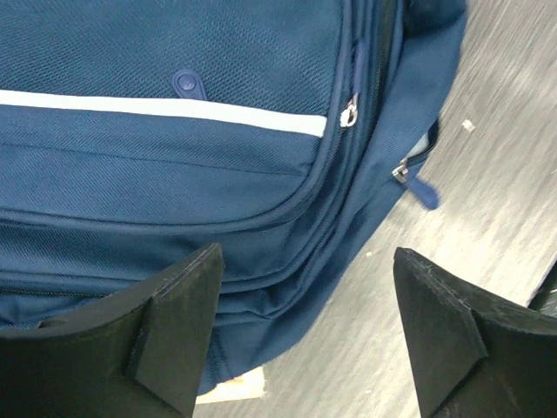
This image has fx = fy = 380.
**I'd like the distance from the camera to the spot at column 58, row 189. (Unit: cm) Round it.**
17

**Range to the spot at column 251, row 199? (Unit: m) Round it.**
0.17

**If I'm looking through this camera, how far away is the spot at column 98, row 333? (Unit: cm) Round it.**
7

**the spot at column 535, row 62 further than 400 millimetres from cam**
no

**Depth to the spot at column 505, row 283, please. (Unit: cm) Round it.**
24

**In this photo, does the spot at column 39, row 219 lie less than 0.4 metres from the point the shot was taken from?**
yes

